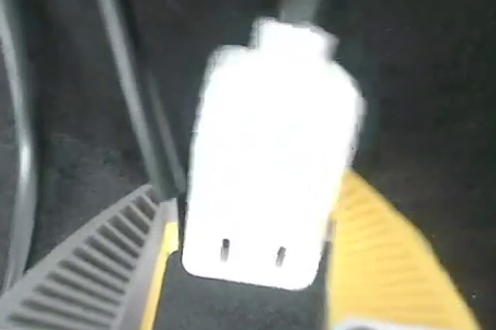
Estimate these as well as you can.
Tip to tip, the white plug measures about two inches.
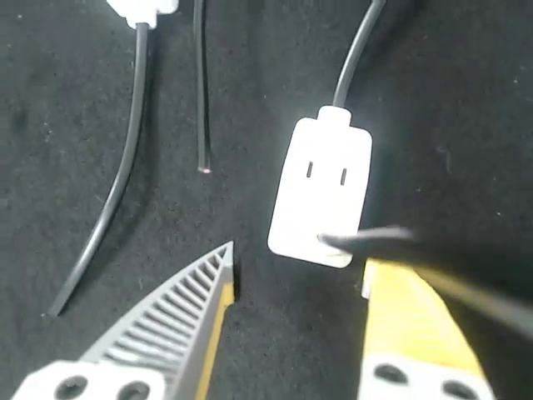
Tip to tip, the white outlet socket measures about two inches.
